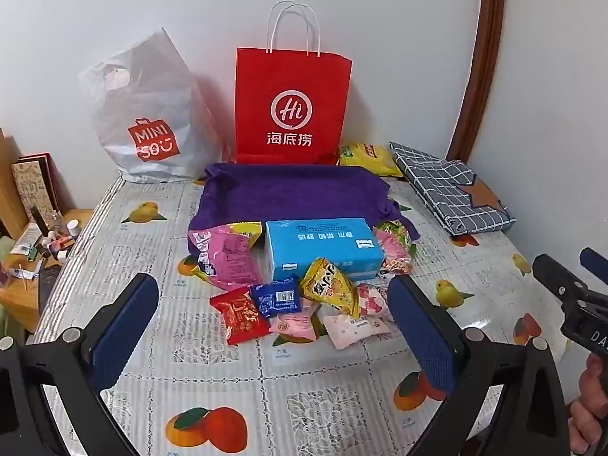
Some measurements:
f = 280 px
**Question:** Determine the physical width of the dark blue packet located at <279, 297>.
**Answer:** 5.7 cm

**Question:** Order the white plastic bag located at <150, 116> and the dark blue packet located at <279, 297> by distance to the camera: which is closest?
**Answer:** the dark blue packet

**Question:** Looking at this photo, is the yellow packet located at <324, 283> or the red paper bag located at <291, 95> farther from where the picture was taken?
**Answer:** the red paper bag

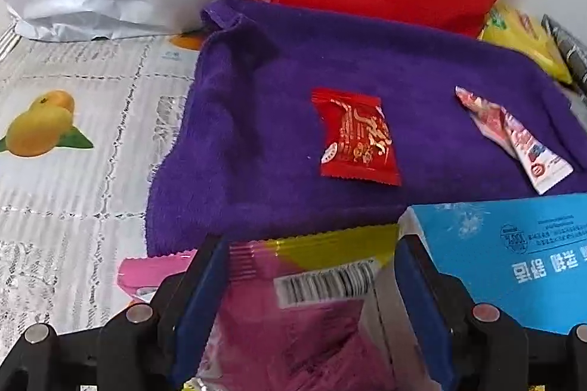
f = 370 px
**Question:** Determine the physical width of the red snack packet located at <360, 150>.
**Answer:** 4.3 cm

**Question:** Order the purple cloth and the red snack packet located at <360, 150> by distance to the camera: which is closest?
**Answer:** the purple cloth

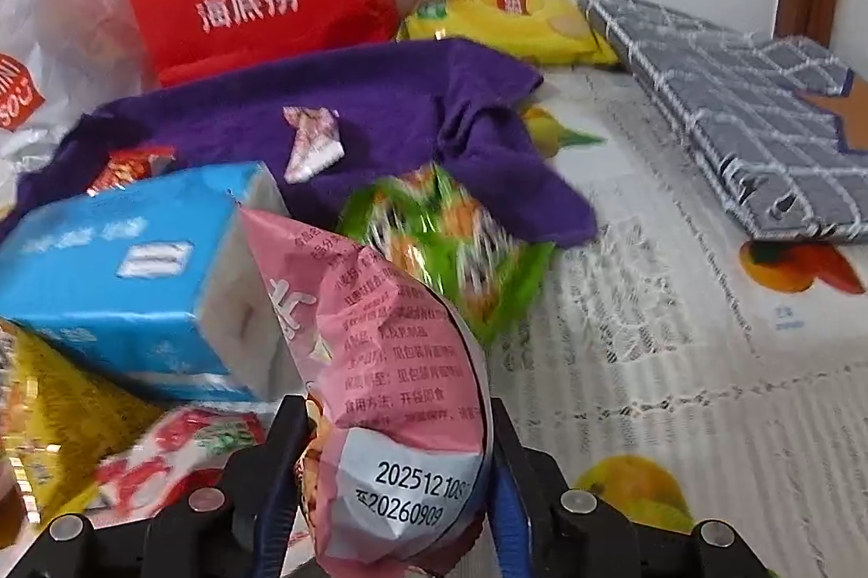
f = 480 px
**Question:** Determine the physical width of the light pink snack bag located at <393, 470>.
**Answer:** 3.7 cm

**Question:** Order the blue tissue pack located at <143, 280> and the yellow snack bag located at <523, 24> by distance to the camera: which is closest?
**Answer:** the blue tissue pack

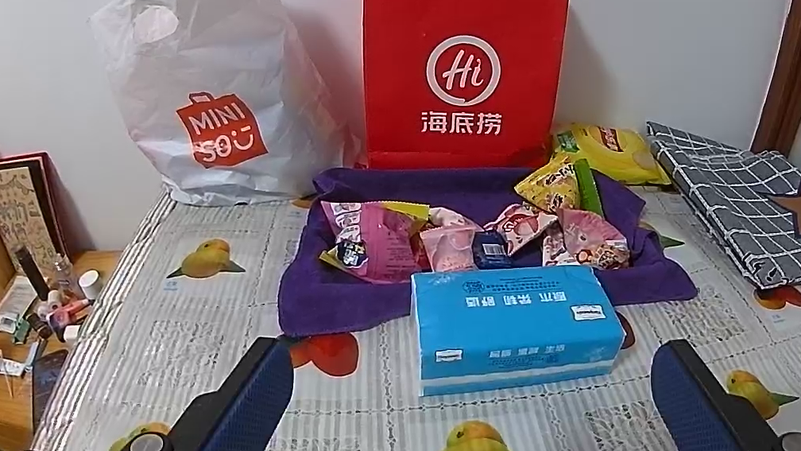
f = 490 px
**Question:** Determine the physical width of the blue tissue pack.
**Answer:** 9.4 cm

**Question:** Order the white Miniso plastic bag located at <222, 97> and the blue tissue pack by distance to the camera: which is closest?
**Answer:** the blue tissue pack

